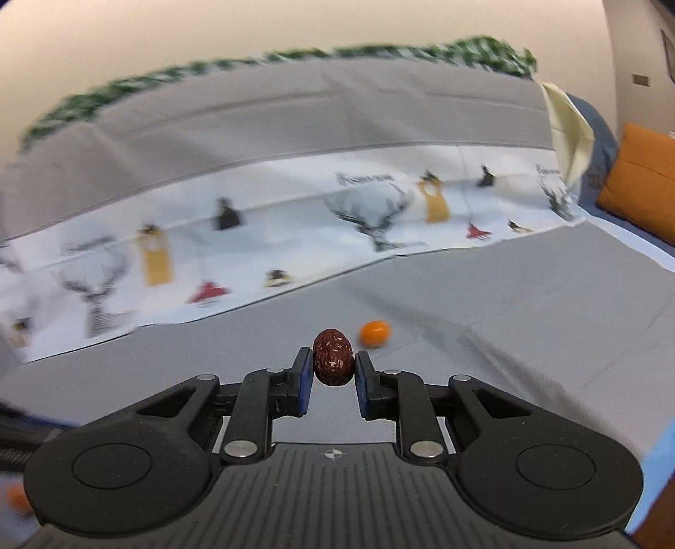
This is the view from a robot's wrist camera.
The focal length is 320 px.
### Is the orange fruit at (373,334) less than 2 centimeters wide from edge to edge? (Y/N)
N

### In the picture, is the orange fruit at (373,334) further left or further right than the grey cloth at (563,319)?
Left

